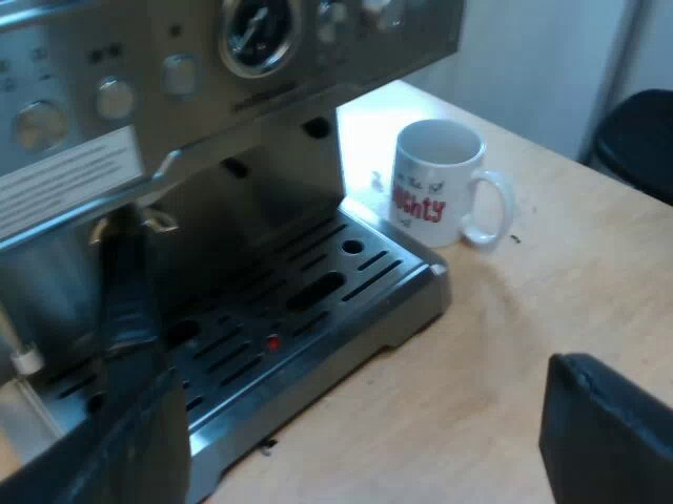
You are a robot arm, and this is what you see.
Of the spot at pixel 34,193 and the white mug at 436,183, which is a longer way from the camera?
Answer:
the white mug at 436,183
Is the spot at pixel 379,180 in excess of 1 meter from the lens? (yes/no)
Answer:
no
